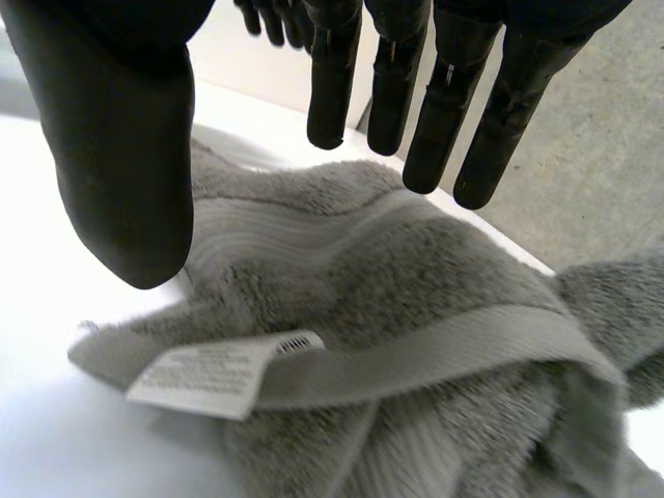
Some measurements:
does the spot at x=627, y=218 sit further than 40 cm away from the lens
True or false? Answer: true
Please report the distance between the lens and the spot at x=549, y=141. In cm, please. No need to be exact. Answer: 63 cm
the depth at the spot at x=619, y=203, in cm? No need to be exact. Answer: 56 cm
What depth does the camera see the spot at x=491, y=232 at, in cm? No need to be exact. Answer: 66 cm
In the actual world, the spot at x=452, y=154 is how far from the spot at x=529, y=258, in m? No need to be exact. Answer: 0.24 m
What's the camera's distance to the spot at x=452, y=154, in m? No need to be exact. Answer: 0.75 m
